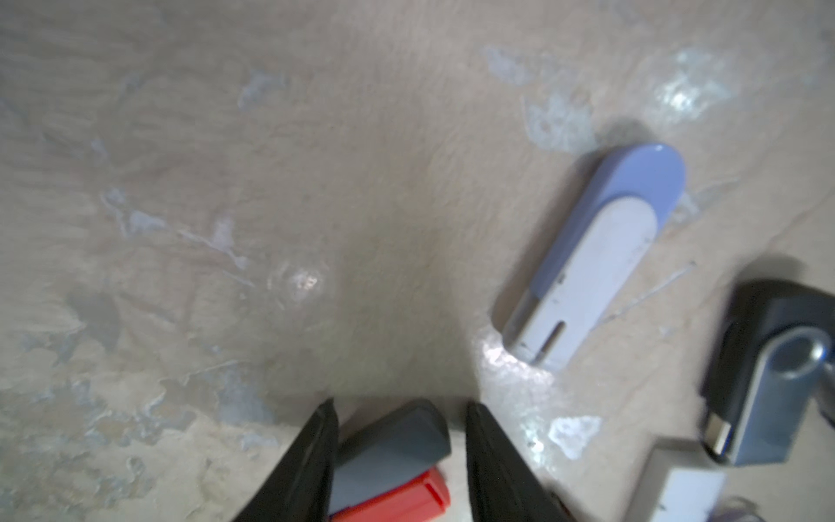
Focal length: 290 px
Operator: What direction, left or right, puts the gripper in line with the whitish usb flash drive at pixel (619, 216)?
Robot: right
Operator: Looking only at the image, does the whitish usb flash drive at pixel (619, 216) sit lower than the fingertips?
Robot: no
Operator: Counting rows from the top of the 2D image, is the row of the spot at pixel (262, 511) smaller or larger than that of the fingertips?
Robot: larger
